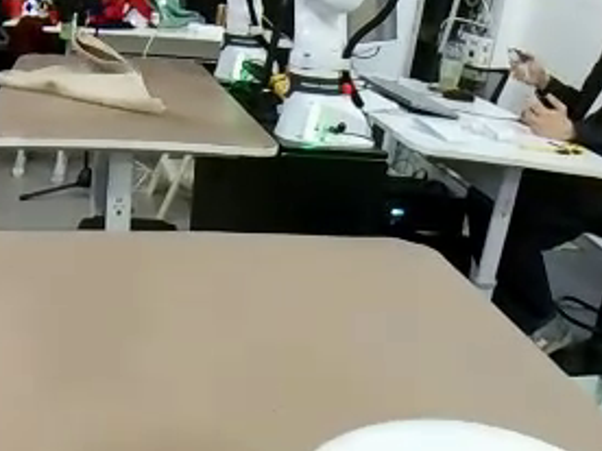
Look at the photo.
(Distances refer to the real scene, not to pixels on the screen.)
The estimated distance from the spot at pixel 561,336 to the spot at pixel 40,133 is 2.0 meters.
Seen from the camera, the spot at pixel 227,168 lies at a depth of 1.9 meters.
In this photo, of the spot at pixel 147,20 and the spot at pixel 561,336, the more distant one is the spot at pixel 147,20.
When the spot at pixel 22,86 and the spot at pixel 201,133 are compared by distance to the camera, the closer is the spot at pixel 201,133.
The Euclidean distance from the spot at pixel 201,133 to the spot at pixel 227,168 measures 0.3 meters.
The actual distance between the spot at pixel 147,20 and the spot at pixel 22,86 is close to 2.0 meters.
